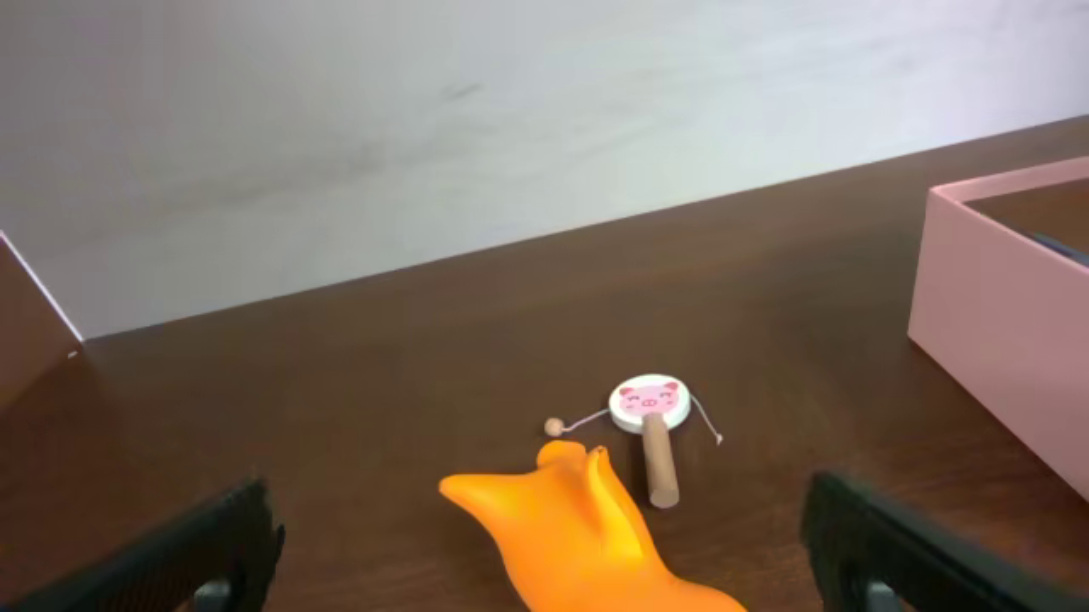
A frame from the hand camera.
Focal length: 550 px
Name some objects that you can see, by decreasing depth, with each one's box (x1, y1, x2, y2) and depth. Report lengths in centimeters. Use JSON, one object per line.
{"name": "pink pig rattle drum", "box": [544, 374, 721, 508], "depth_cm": 34.5}
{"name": "pink box", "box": [909, 156, 1089, 498], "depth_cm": 26.8}
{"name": "orange rubber toy", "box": [439, 440, 744, 612], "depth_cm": 21.6}

